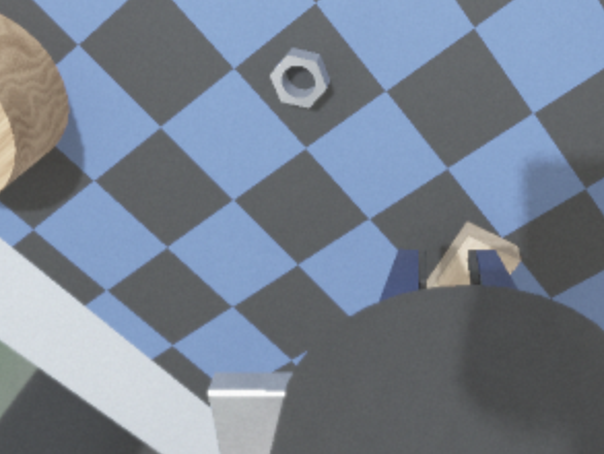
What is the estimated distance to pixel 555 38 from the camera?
19.4 centimetres

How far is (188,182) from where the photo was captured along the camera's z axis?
0.815 ft

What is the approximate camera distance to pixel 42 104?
0.225 metres

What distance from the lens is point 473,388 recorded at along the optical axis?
0.083 metres

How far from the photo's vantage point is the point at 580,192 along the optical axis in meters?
0.221
